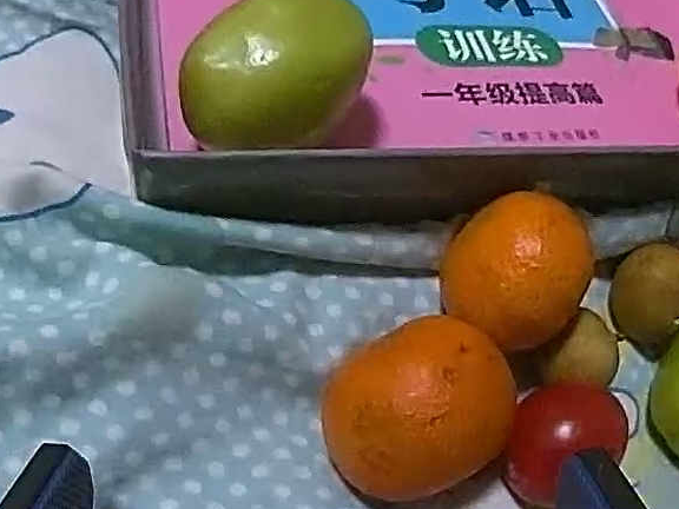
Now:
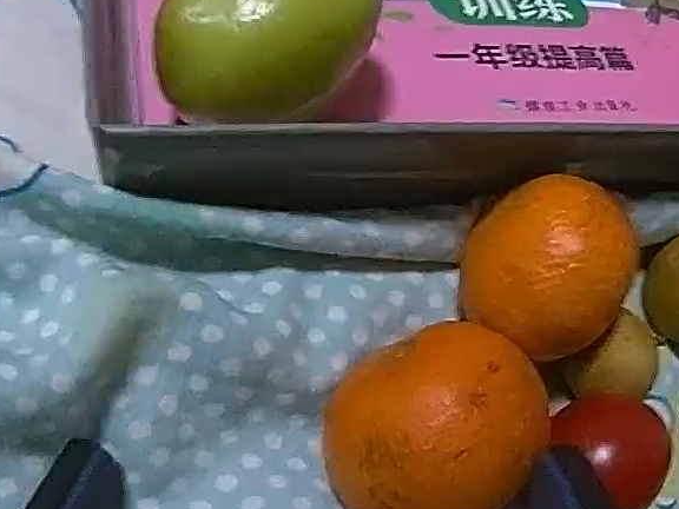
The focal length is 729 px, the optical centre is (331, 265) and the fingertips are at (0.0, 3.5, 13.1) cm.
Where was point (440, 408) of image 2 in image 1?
[419, 381]
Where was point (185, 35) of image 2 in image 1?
[205, 78]
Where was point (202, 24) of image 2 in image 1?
[219, 68]
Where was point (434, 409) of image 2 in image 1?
[413, 382]
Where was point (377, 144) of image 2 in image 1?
[370, 167]
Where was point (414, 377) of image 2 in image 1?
[398, 358]
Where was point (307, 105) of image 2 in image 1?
[308, 135]
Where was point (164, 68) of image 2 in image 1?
[187, 105]
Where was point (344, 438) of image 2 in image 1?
[339, 411]
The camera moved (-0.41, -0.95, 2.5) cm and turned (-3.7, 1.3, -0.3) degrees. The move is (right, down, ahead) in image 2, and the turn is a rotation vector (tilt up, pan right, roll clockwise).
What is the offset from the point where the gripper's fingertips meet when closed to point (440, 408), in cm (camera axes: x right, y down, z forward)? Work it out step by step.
Same point in image 1: (419, 381)
Lens distortion: small
Without the rotation = (419, 381) rotated by (3.7, -1.3, 0.3) degrees = (401, 333)
Parallax in y = 333 - 408 = -75 px
Pixels from centre = 333 - 265 = 68 px
Depth = (focal length * move down - pixels from centre * move ahead) / parallax = (729 * (-0.95) - 68 * 2.5) / (-75) = (-692.55 - 170) / (-75) = -862.55 / (-75) = 11.5 cm
Right of the camera = (x - centre x) * depth / focal length = (440 - 331) * 11.5 / 729 = 1.7 cm
Down from the camera = (y - centre y) * depth / focal length = (408 - 265) * 11.5 / 729 = 2.3 cm
From the fingertips = (right, down, depth) - fingertips = (1.7, 2.3, 11.5) - (0.0, 3.5, 13.1) = (1.7, -1.2, -1.6) cm
Between the fingers? maybe
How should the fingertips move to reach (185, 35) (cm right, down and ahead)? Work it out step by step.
Same point in image 1: (205, 78)
Lens distortion: too large to triangulate
Estimated depth ~ 12.7 cm
Right of the camera ~ -2.7 cm
Down from the camera ~ -4.2 cm
From the fingertips = (right, down, depth) - fingertips = (-2.7, -4.2, 12.7) - (0.0, 3.5, 13.1) = (-2.7, -7.7, -0.4) cm
Between the fingers? no
